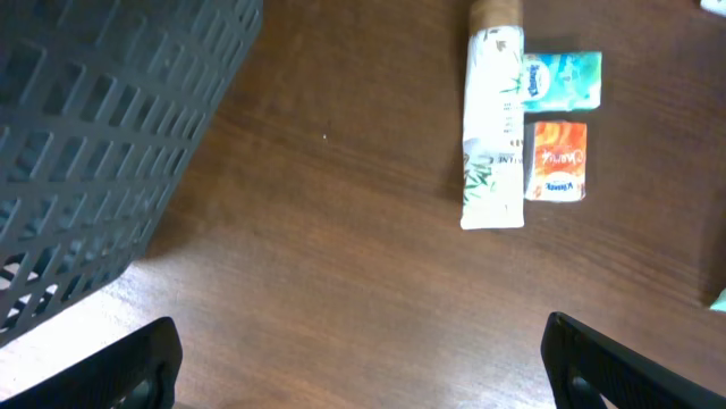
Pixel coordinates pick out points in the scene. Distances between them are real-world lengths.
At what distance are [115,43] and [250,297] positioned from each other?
0.873 feet

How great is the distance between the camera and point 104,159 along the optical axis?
229 millimetres

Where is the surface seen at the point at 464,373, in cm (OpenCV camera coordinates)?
(10.6, 17.7, 38.7)

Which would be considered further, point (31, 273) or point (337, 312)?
point (337, 312)

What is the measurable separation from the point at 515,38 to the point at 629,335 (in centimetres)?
32.5

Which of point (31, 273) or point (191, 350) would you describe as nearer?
point (31, 273)

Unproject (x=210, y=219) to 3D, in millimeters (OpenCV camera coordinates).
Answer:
(-159, 15, 380)

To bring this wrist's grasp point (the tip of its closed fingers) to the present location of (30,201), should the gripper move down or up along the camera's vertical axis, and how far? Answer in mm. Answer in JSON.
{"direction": "up", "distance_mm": 36}

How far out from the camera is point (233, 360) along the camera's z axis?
0.388 m

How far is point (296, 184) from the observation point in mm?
378

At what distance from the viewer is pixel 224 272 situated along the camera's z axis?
1.257ft

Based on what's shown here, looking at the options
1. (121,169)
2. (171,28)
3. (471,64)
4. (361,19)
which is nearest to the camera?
(171,28)

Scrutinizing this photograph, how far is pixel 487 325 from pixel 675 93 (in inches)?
11.98

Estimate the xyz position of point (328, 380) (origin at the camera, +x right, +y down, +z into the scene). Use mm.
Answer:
(-38, 184, 388)

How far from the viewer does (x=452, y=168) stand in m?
0.376

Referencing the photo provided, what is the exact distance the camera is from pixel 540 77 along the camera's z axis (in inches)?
13.44

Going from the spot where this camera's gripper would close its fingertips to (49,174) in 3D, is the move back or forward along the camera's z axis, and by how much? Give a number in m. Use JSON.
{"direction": "forward", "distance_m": 0.097}

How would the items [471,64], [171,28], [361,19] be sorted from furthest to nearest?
[361,19], [471,64], [171,28]

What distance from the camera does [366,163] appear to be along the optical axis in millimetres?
376

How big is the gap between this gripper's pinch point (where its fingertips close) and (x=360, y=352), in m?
0.316

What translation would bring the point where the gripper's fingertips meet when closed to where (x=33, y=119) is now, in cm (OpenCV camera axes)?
(-14.8, -7.2, 6.9)

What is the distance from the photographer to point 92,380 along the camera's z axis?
0.224 feet

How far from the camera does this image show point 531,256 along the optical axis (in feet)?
1.247

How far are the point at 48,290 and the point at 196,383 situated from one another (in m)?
0.194

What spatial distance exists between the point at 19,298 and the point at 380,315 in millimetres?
285

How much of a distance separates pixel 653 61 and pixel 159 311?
0.571 metres
